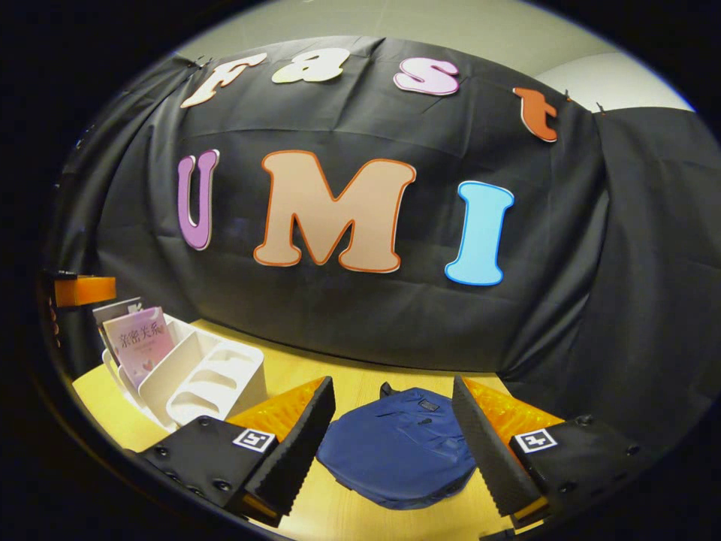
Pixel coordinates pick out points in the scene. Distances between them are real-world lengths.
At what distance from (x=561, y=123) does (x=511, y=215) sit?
1.496ft

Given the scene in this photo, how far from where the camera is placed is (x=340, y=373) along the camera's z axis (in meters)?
0.611

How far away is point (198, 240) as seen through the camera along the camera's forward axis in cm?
55.5

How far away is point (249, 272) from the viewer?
1.957 feet

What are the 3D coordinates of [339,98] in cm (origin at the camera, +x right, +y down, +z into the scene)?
(-8.0, -49.7, 46.7)

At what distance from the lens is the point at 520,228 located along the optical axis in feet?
1.678

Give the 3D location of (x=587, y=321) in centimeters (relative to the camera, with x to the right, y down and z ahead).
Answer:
(71.1, 18.5, 49.4)

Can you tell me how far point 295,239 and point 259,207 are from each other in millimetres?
134

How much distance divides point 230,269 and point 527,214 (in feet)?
2.651

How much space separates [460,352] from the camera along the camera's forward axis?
608 mm

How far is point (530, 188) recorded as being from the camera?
48.6cm

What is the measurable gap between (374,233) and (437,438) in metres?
0.503

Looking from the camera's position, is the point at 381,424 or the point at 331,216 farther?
the point at 331,216

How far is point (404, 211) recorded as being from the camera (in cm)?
52.7

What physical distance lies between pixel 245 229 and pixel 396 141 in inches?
17.25

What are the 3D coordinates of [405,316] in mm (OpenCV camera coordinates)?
(112, 134, 597)

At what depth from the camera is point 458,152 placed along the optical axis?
48.5 cm

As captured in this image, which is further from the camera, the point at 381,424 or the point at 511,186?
the point at 511,186

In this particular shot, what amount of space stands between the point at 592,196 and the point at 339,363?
0.985 m

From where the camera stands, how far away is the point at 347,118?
1.577ft

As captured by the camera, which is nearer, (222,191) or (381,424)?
(381,424)
